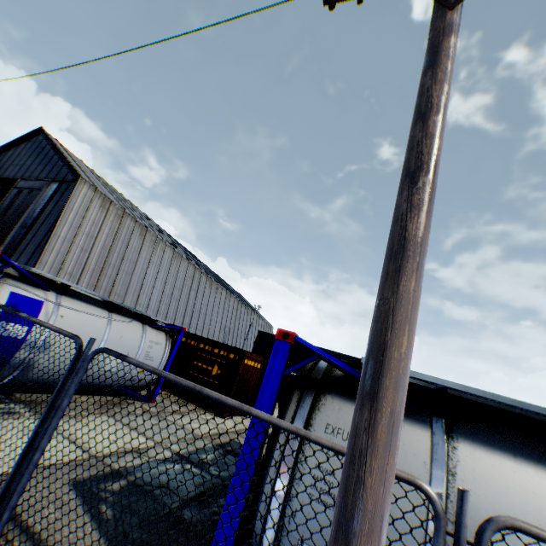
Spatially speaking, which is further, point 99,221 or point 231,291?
point 231,291

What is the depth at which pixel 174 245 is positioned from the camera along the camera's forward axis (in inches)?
1380

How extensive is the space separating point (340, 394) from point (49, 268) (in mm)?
22191

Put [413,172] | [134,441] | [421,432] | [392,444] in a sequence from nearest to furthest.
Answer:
[392,444] < [413,172] < [421,432] < [134,441]

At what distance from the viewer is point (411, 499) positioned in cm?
240

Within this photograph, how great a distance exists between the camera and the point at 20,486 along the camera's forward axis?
273cm

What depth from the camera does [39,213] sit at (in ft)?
68.1

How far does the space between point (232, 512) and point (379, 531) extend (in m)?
2.30

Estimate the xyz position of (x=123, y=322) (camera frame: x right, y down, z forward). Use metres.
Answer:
(-4.92, 1.61, 8.97)

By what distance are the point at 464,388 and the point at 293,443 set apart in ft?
5.93

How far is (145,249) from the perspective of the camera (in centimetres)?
2669

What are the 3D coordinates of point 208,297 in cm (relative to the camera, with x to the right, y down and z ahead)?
(-873, 330, 3700)

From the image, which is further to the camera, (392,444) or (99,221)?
(99,221)

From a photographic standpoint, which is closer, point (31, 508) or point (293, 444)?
point (293, 444)

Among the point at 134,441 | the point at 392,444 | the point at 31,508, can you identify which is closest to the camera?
the point at 392,444

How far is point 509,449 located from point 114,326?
30.9ft

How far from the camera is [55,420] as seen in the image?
293cm

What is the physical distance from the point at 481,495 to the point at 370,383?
7.08 ft

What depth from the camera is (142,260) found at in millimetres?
26328

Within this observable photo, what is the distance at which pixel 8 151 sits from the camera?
28.4m

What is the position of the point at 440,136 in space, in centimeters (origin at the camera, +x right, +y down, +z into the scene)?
(108, -88, 176)

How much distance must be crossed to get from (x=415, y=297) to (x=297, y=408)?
224 centimetres

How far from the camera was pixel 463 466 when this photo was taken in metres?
2.47
